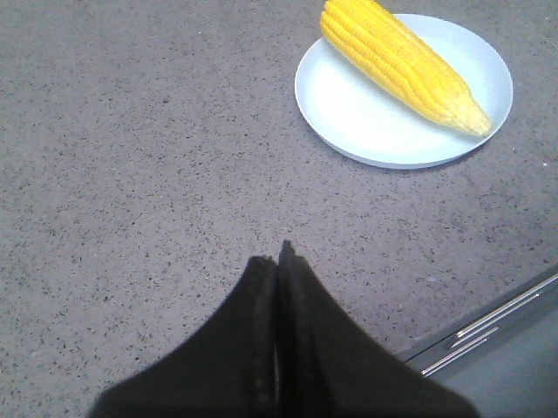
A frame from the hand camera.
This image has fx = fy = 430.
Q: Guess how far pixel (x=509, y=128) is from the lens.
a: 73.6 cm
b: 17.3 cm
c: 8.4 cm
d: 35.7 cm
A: d
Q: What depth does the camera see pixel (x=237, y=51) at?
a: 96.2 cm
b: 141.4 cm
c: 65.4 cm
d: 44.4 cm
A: d
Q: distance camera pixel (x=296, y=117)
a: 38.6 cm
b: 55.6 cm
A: a
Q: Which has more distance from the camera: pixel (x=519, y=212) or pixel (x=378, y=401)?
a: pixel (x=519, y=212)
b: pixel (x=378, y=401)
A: a
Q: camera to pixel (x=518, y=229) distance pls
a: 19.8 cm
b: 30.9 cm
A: b
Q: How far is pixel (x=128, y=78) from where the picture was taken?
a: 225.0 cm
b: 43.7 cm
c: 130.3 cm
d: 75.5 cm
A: b
